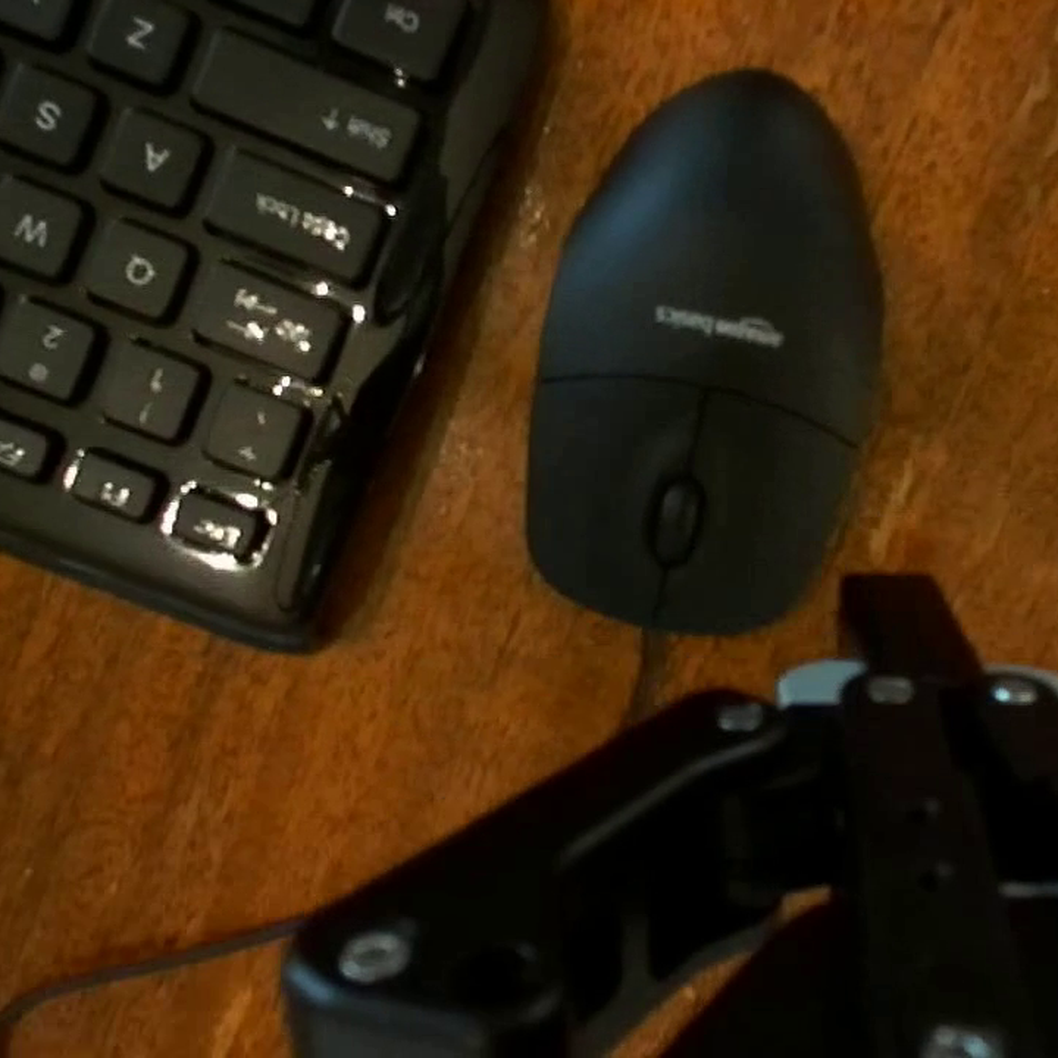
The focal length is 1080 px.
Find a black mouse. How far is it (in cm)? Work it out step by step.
Pixel: (710, 353)
Edge pixels: (675, 633), (750, 70)
Size in pixels = sqrt((750 - 675)**2 + (633 - 70)**2) = 568 px
Physical size ~ 10.4 cm
Distance = focal length * physical size / size in pixels = 1080 * 10.4 / 568 = 19.8 cm
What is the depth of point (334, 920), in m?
0.09
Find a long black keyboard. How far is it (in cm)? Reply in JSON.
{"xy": [36, 279], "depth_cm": 18.8}
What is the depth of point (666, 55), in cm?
20.7
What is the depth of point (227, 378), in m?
0.19
